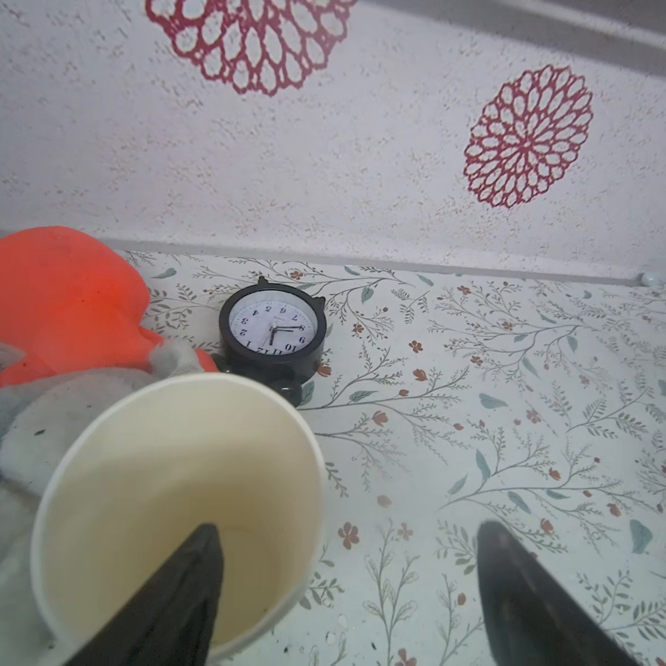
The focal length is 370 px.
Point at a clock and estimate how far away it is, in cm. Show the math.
Location: (271, 320)
Endpoints: (219, 320), (320, 355)
Size in the image = sqrt((320 - 219)^2 + (355 - 320)^2) = 107 px
True size ≈ 9.7 cm
Distance from the camera = focal length * true size / size in the image = 370 * 9.7 / 107 = 33.5 cm
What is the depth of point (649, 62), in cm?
43.6
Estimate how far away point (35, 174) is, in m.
0.413
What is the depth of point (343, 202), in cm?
49.3
